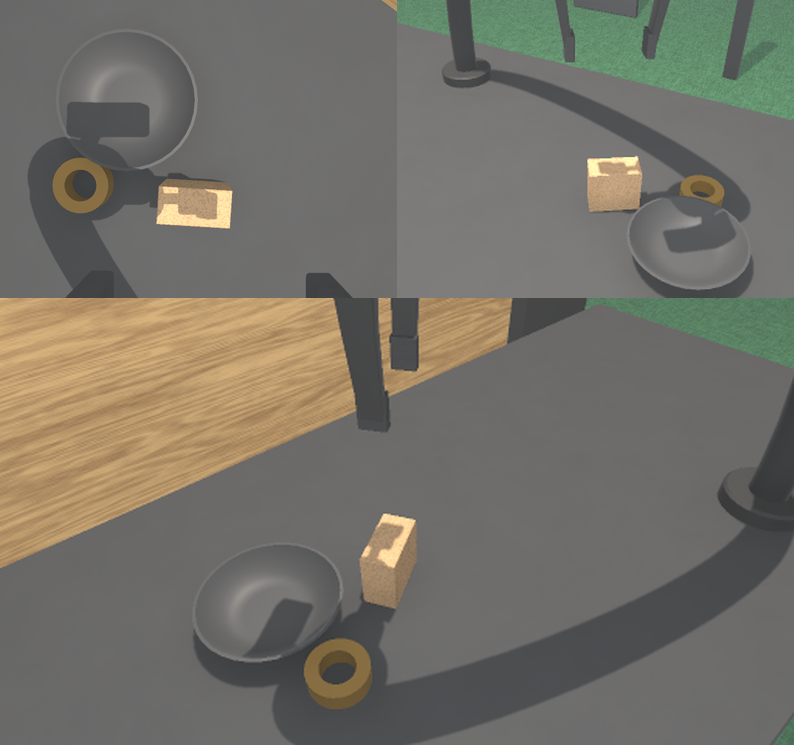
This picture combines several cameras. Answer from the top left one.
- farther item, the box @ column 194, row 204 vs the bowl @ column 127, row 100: bowl
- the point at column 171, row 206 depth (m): 0.262
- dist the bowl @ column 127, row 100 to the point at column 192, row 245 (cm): 17.0
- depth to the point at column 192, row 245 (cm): 32.4
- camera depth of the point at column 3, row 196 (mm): 326
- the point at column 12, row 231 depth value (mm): 326
